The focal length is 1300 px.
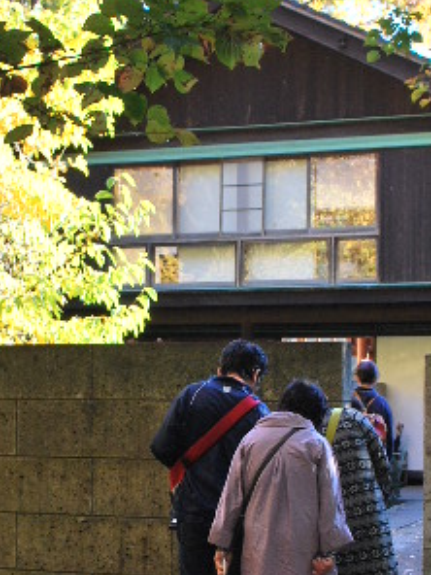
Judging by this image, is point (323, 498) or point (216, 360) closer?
point (323, 498)

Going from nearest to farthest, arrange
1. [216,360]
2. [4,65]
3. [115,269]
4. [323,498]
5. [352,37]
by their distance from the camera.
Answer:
[4,65]
[323,498]
[216,360]
[115,269]
[352,37]

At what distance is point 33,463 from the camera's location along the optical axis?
8.37 m

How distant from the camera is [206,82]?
970 inches

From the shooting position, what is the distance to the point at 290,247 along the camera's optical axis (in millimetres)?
24367

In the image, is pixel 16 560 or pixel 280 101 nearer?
pixel 16 560

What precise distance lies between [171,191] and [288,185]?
2.31 meters

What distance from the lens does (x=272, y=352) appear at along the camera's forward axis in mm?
7880

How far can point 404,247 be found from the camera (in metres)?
23.3

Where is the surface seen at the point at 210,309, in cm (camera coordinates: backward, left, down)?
(-2482, 9, 43)

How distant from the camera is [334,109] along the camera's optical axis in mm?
23824

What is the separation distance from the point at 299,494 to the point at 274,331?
18829 millimetres

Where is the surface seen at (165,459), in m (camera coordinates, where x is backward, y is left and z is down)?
(-7.09, 0.27, 0.94)

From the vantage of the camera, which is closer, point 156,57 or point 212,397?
point 156,57

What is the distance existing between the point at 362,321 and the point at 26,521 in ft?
53.7

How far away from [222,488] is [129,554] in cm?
141

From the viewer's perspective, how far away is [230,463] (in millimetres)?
7010

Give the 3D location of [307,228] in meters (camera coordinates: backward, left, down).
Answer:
(-24.16, -1.69, -1.08)

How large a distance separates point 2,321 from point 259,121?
43.6 ft

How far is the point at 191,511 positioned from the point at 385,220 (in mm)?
16928

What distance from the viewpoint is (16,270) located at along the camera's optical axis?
12826mm

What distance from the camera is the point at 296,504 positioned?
21.2ft

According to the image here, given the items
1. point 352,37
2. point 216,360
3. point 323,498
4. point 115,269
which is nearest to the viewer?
point 323,498
